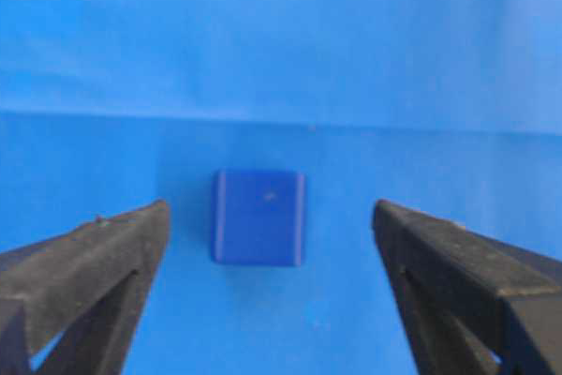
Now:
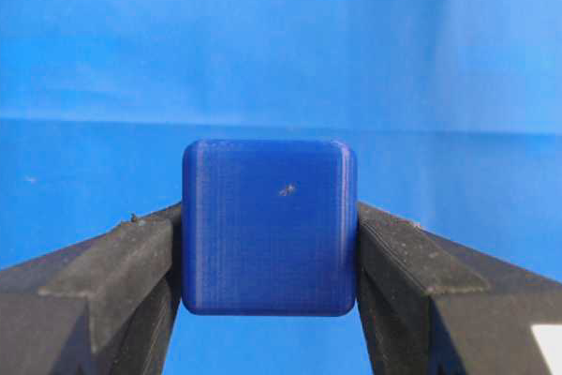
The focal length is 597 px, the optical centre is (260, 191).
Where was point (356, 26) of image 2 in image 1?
[396, 5]
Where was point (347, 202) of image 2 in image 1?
moved
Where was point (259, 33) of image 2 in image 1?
[273, 9]
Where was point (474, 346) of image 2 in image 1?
on the gripper
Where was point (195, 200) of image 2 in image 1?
moved
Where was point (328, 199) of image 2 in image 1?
moved
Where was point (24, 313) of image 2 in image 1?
on the gripper
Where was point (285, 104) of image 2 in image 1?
[302, 102]
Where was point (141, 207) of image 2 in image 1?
hidden
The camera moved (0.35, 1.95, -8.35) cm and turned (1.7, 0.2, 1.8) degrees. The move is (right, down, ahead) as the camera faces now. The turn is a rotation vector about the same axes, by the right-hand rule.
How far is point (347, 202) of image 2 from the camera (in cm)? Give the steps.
In image 1: it moved, so can't triangulate
Estimated depth ≈ 13.9 cm
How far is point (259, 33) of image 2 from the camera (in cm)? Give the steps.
In image 1: (273, 9)
Lens distortion: small
Corrected for the turn = (273, 9) rotated by (-1.7, -0.2, -1.8) degrees = (265, 28)
Disparity in x = 265 − 259 = 6 px, too small to triangulate
Estimated depth ≈ 39.5 cm
